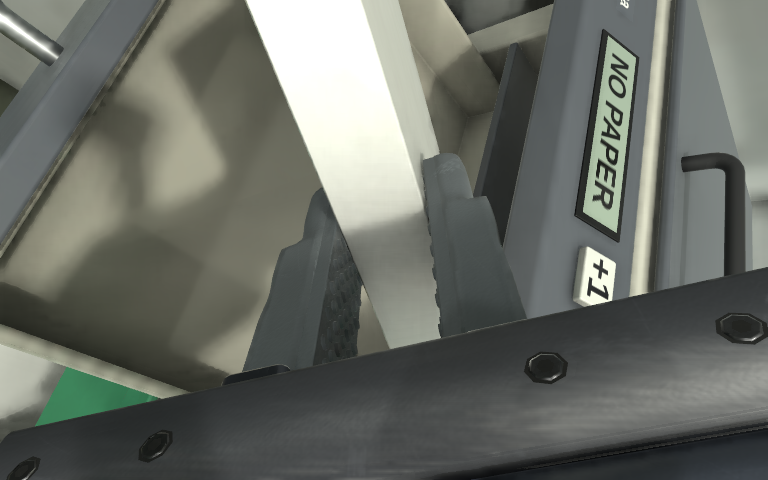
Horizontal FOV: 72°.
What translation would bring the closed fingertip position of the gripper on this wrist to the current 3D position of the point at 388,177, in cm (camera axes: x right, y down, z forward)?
(-0.2, -0.3, -3.3)

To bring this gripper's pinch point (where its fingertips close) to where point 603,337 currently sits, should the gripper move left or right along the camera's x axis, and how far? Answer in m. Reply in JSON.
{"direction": "right", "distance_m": 0.023}

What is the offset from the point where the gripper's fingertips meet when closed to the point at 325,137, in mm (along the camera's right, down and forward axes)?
(-16, -11, -38)

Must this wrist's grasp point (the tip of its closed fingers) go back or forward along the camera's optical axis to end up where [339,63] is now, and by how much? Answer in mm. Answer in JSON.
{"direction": "back", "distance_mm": 47}

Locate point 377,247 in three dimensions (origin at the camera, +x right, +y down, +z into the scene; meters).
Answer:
(-0.002, 0.002, 0.133)

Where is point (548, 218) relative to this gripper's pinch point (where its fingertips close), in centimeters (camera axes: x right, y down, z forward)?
(8.1, 0.1, 11.4)

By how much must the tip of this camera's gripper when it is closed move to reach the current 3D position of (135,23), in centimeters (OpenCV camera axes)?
(-10.3, -7.5, 5.7)

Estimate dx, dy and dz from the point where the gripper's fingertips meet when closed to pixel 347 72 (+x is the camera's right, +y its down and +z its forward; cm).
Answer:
(-1.0, -2.3, -4.6)

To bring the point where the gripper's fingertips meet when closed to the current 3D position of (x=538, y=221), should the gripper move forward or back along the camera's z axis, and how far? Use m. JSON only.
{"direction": "forward", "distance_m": 0.116}

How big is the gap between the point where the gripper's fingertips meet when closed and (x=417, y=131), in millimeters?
28

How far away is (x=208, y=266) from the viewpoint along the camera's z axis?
0.303 meters

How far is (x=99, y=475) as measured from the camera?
67mm

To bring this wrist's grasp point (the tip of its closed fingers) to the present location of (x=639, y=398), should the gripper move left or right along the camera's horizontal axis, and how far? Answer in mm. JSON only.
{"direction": "right", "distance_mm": 23}

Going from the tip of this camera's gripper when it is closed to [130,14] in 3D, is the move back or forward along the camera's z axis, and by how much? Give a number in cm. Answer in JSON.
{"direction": "forward", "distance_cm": 5.6}

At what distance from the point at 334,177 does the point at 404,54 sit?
109 mm

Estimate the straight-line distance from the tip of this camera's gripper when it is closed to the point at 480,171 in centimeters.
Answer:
25.9

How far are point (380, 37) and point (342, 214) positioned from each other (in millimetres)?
42

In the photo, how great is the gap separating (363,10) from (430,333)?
0.086 metres

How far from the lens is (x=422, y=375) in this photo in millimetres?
65

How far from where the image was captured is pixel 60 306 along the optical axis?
0.244m
